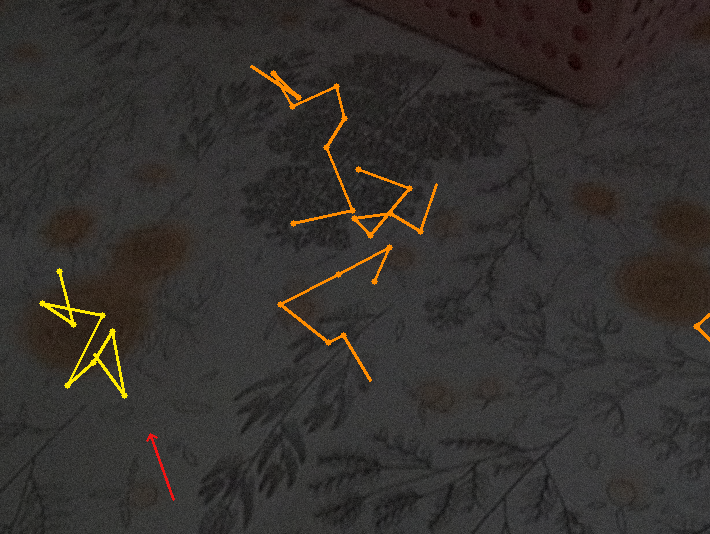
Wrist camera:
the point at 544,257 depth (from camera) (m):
0.358
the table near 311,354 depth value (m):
0.321
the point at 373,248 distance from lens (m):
0.362
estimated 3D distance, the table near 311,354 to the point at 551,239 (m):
0.113
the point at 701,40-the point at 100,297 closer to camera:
point at 100,297
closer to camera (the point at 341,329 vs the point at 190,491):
point at 190,491
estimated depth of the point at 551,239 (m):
0.366
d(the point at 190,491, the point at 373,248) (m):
0.125
